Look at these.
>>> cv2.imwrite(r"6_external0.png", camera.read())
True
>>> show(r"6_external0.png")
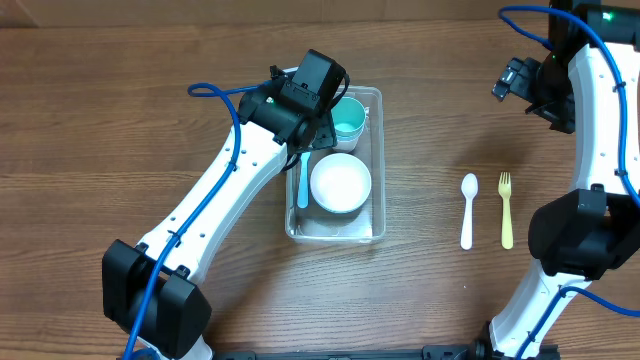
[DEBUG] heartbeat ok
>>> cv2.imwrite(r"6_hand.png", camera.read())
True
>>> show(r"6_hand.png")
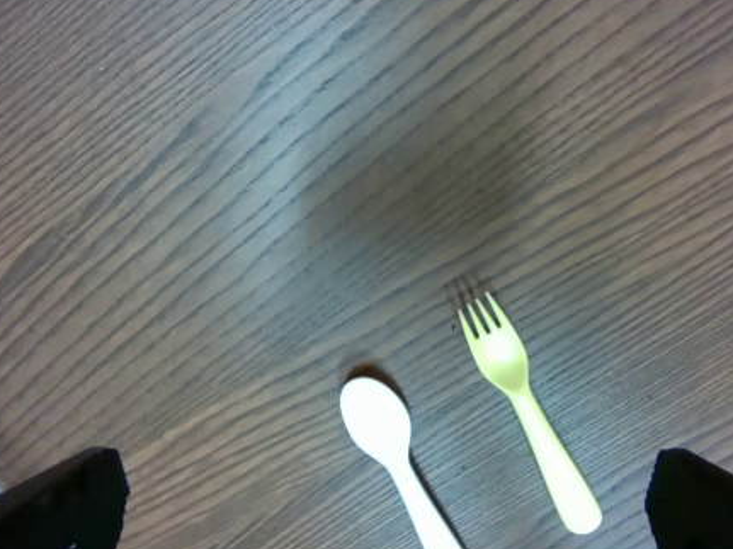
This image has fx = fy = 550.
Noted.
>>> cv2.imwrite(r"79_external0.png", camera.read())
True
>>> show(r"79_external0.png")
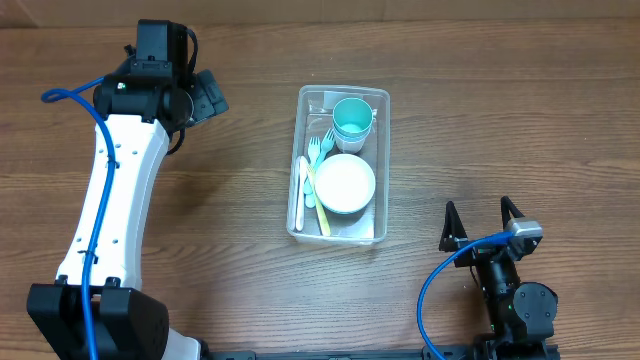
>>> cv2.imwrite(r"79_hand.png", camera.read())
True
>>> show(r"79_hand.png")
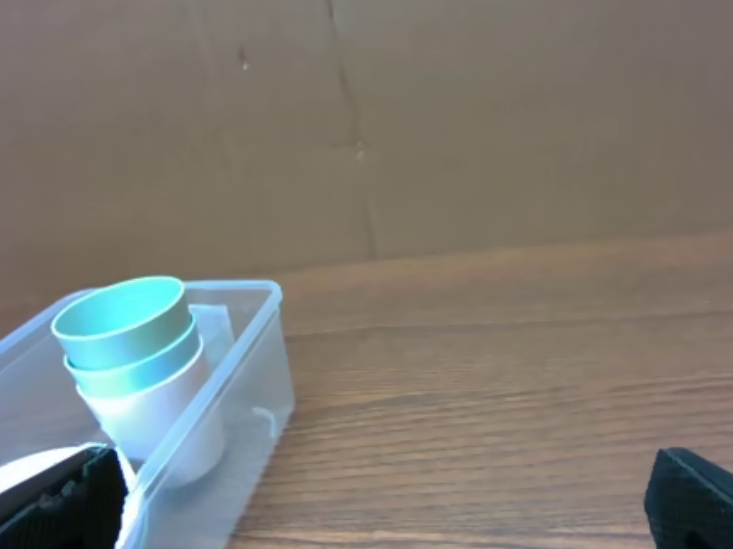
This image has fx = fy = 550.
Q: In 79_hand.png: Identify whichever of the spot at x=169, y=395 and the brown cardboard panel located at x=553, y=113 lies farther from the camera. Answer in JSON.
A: {"result": "brown cardboard panel located at x=553, y=113"}
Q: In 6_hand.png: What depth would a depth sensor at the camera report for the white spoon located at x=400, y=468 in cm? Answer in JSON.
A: {"result_cm": 30}
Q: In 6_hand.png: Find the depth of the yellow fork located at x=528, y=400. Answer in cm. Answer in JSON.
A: {"result_cm": 29}
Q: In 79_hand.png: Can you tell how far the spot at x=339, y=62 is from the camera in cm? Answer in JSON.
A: {"result_cm": 55}
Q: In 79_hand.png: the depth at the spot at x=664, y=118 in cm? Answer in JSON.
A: {"result_cm": 53}
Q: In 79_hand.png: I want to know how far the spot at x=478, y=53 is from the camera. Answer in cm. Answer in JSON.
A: {"result_cm": 53}
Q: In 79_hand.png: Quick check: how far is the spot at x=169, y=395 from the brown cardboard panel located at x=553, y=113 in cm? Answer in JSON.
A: {"result_cm": 44}
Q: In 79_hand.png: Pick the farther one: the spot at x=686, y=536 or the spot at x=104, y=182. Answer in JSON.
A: {"result": "spot at x=104, y=182"}
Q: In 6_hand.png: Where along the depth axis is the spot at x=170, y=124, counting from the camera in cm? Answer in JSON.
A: {"result_cm": 26}
